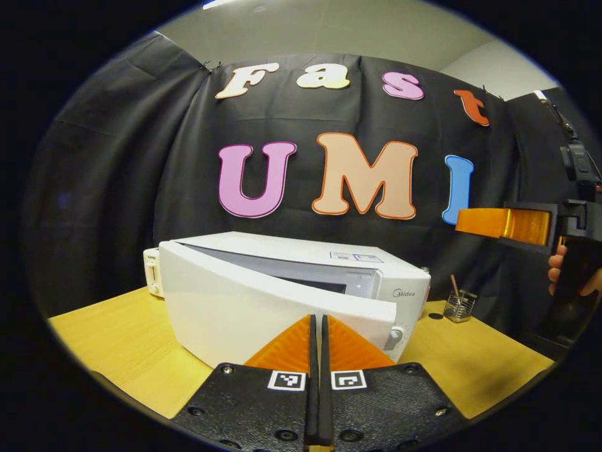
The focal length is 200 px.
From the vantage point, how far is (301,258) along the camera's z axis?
0.912 ft

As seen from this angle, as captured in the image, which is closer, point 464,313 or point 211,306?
point 211,306

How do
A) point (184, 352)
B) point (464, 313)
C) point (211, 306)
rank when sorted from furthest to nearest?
point (464, 313)
point (184, 352)
point (211, 306)

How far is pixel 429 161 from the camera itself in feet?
1.796

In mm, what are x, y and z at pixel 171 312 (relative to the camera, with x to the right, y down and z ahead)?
(-208, 151, 240)

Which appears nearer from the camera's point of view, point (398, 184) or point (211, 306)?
point (211, 306)

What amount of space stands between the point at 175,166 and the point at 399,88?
1.030m

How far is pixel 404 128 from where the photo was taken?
56.4 cm

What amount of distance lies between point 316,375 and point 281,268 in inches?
7.96

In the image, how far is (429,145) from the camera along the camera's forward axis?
54.7 centimetres

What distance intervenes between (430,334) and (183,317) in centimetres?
55.6

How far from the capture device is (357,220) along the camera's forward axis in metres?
0.586

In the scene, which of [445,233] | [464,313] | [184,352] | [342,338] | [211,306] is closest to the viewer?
[342,338]

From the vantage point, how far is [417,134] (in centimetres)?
55.5

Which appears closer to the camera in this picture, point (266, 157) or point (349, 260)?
point (349, 260)

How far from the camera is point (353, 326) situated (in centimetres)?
13.3

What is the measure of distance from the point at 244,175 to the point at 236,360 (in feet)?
2.049

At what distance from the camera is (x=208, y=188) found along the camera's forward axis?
0.693 m

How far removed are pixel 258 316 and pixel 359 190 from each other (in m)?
0.514

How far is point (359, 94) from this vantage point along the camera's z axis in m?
0.600

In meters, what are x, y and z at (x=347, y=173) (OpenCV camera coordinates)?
(0.141, -0.183, 0.584)

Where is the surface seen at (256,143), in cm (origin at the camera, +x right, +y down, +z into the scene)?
(-16.4, -33.7, 65.8)

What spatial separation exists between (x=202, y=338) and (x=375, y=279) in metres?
0.251
